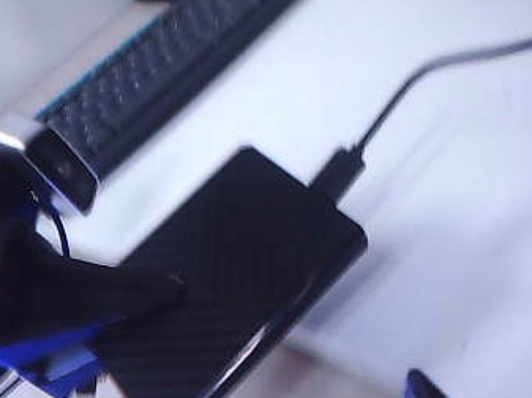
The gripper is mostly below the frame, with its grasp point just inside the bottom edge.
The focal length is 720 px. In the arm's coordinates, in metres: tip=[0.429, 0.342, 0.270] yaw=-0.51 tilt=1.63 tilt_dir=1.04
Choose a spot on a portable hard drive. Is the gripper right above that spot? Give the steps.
Portable hard drive: at (237, 281)
Spot straight below the gripper: below the image
Offset right in the image ~ -0.032 m
Offset up in the image ~ 0.166 m
Image right, in the arm's axes = (cos(yaw), sin(yaw)) = (cos(-0.51), sin(-0.51)) = (0.873, -0.488)
Image up, in the arm's axes = (-sin(yaw), cos(yaw)) = (0.488, 0.873)
Move = offset right * image right + offset up * image up = -0.032 * (0.873, -0.488) + 0.166 * (0.488, 0.873) = (0.053, 0.161) m
New position = tip + move = (0.429, 0.342) + (0.053, 0.161) = (0.482, 0.503) m
Length of the move = sqrt(0.053**2 + 0.161**2) = 0.169 m
Lined up (within 0.02 m)? 0.169 >= 0.02, so no
